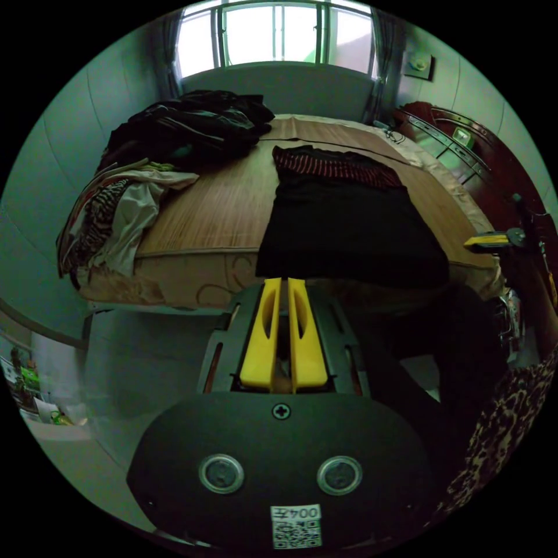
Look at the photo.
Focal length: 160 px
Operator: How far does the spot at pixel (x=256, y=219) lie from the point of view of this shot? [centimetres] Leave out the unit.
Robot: 40.3
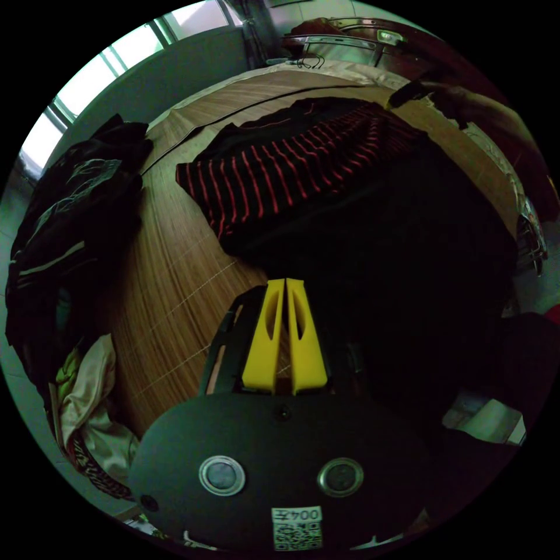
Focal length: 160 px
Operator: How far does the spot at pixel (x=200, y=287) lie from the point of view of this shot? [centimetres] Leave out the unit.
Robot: 20.6
